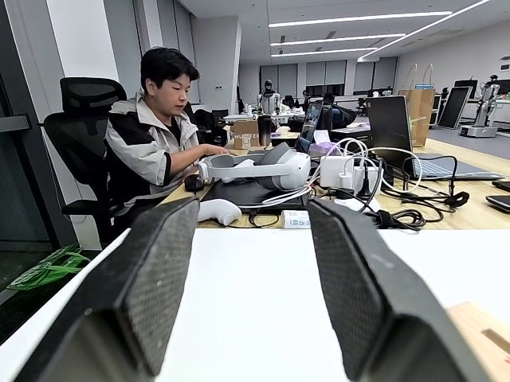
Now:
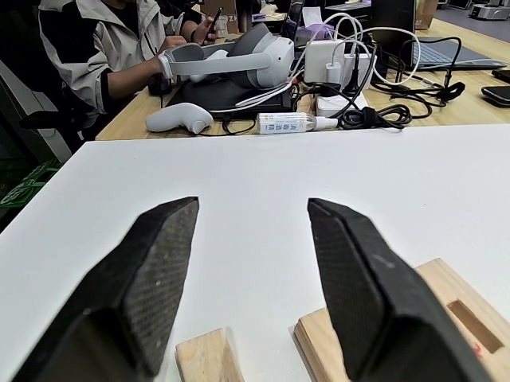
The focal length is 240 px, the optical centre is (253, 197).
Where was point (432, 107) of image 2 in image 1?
[443, 213]
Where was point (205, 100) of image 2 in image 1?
[234, 197]
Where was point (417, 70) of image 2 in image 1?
[422, 180]
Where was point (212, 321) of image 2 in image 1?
out of view
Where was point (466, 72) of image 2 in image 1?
[467, 183]
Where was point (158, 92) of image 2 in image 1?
[192, 189]
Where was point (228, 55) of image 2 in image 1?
[255, 164]
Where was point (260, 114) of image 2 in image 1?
[284, 211]
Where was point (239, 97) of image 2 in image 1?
[264, 196]
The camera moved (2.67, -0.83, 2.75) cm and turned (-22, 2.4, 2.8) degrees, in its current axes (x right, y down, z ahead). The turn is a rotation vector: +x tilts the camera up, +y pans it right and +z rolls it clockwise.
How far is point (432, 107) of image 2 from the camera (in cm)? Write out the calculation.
In image 1: (443, 213)
Lens distortion: small
Without the rotation = (443, 213) rotated by (22, -2.4, -2.8) degrees = (436, 110)
Shift in x = 436 − 432 = 4 px, too small to triangulate
Estimated depth ≈ 48.7 cm
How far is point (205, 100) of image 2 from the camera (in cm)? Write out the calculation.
In image 1: (234, 197)
Lens distortion: small
Without the rotation = (234, 197) rotated by (22, -2.4, -2.8) degrees = (219, 101)
Shift in x = 219 − 205 = 14 px
Pixels from centre = 219 − 253 = -34 px
Depth = (focal length × move right − pixels from centre × move ahead) / shift = (240 × 2.67 − (-34) × 2.75) / 14 = (640.8 − (-93.5)) / 14 = 734.3 / 14 = 52.4 cm
